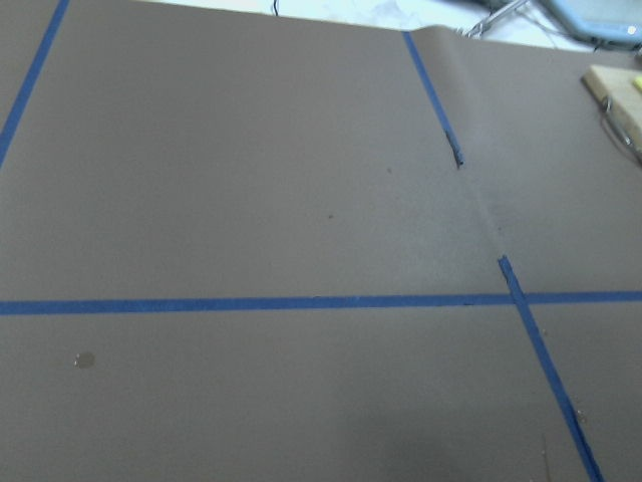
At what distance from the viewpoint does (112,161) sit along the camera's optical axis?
0.385 metres

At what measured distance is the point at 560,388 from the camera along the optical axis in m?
0.329

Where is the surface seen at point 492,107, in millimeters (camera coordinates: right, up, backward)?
(196, 156, -536)

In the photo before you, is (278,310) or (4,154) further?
(4,154)

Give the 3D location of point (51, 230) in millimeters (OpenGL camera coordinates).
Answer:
(-194, 9, -334)

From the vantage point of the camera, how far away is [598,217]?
1.482 ft

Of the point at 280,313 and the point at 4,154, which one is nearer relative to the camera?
the point at 280,313

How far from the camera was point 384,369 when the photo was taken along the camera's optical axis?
315 mm

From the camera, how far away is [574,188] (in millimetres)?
474

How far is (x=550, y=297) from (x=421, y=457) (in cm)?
17.9

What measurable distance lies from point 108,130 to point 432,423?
350 millimetres

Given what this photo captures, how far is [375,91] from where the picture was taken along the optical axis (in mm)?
514

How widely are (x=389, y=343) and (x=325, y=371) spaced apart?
0.051 m

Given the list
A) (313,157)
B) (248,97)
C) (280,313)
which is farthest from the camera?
(248,97)

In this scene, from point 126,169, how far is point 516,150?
15.17 inches

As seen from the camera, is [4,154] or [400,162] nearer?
[4,154]

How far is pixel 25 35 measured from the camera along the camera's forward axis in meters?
0.466

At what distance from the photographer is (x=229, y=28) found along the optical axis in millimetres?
539

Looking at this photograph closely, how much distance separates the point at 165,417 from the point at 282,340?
0.085 metres

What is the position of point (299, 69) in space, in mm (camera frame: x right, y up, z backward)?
(-24, 192, -515)

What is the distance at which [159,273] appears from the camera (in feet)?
1.077

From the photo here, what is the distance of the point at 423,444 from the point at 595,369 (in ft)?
0.503

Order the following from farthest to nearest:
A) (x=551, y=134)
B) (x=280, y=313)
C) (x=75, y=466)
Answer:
(x=551, y=134) → (x=280, y=313) → (x=75, y=466)
